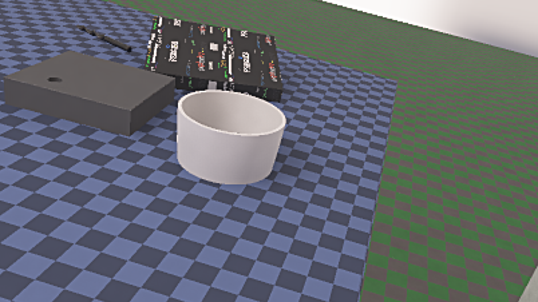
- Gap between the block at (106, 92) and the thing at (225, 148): 3.6 cm
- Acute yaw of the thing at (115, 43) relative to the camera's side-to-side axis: 36°
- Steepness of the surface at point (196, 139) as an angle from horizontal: 86°
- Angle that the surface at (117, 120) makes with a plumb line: 0°
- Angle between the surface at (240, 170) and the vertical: 5°
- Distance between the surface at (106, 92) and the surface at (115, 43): 17.6 cm
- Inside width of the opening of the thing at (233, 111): 7.0 cm
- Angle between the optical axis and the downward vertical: 63°
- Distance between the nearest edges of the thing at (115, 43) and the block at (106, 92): 8.7 cm
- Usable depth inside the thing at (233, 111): 3.1 cm
